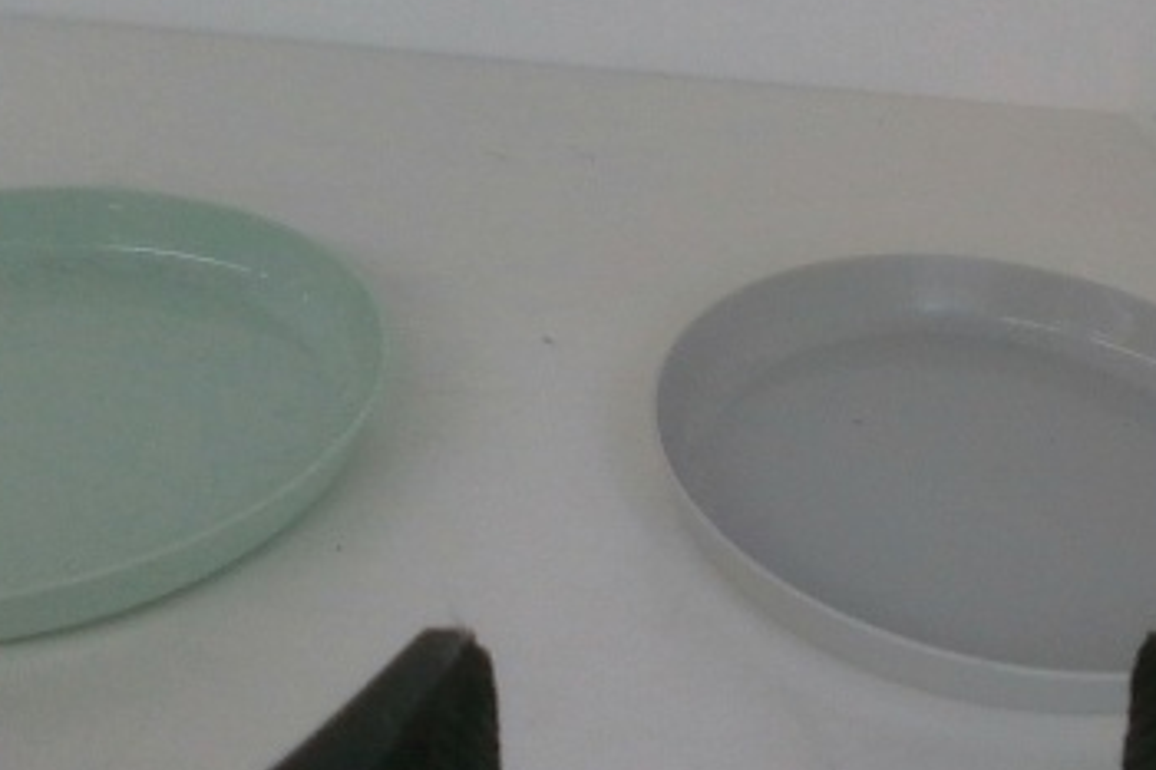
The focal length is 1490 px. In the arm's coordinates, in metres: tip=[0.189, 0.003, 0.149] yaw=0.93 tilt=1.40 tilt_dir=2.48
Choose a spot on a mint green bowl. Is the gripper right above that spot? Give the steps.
Mint green bowl: at (34, 385)
Where the gripper would land: below the picture
Offset right in the picture ≈ -0.182 m
Offset up in the picture ≈ 0.246 m
Picture right, in the arm's axes = (cos(yaw), sin(yaw)) = (cos(0.93), sin(0.93)) = (0.598, 0.802)
Picture up, in the arm's axes = (-sin(yaw), cos(yaw)) = (-0.802, 0.598)
Move = offset right * picture right + offset up * picture up = -0.182 * (0.598, 0.802) + 0.246 * (-0.802, 0.598) = (-0.306, 0.001) m
New position = tip + move = (0.189, 0.003) + (-0.306, 0.001) = (-0.117, 0.004) m
Length of the move = sqrt((-0.306)^2 + 0.001^2) = 0.306 m
Lined up (within 0.02 m)? 0.306 >= 0.02, so no
